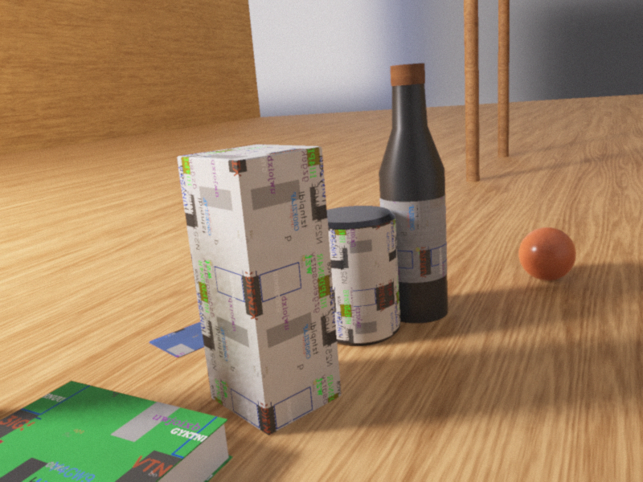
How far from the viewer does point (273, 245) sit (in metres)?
0.35

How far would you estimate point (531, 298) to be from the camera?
56.7cm

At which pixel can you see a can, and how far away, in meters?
[364,274], 0.473 meters

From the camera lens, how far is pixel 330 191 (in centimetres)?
124.3

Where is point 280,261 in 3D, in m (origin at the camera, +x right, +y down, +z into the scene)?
(-0.026, 0.013, 0.360)

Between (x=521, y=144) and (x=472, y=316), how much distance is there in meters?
1.40

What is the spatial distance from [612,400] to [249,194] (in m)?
0.28

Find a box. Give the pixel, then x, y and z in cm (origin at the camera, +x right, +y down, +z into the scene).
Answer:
(263,279), at (-3.6, 2.4, 35.3)

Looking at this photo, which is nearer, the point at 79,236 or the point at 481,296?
the point at 481,296

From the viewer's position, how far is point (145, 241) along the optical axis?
3.051 feet

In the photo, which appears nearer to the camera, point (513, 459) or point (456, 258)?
point (513, 459)

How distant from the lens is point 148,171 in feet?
6.15

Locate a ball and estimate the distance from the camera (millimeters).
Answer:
(547, 254), 582 millimeters

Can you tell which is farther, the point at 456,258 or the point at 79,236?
the point at 79,236

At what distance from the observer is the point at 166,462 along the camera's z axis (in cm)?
31.2

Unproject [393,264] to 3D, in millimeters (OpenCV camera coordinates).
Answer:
(61, 20, 489)

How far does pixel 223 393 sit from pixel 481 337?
0.22 m

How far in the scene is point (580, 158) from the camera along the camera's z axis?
55.74 inches

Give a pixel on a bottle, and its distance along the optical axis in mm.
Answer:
(415, 199), 500 mm

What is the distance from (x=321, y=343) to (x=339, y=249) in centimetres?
10.0

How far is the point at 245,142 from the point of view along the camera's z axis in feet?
8.87
